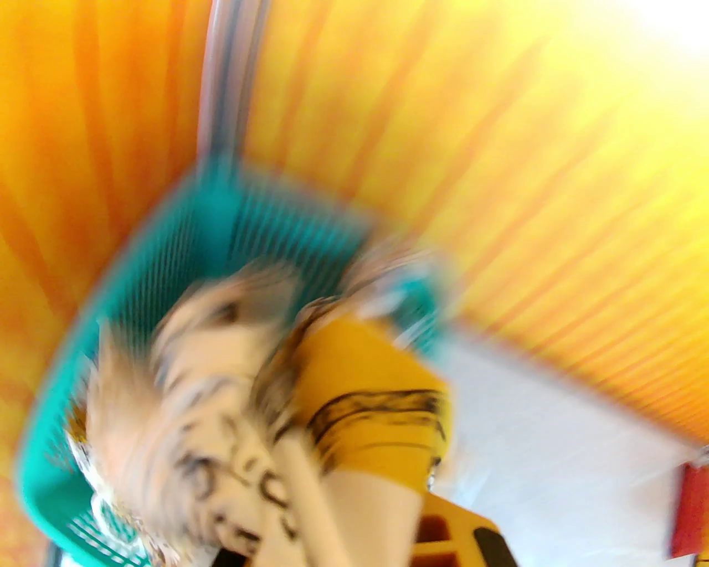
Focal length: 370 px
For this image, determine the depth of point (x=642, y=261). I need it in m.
around 0.280 m

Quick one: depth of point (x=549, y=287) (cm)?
around 35.8 cm

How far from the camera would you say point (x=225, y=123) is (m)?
around 0.311 m

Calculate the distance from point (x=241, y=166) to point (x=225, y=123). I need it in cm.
around 5.2 cm

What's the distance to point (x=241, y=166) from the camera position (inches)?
around 13.8 in

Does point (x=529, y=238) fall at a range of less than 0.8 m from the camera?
yep

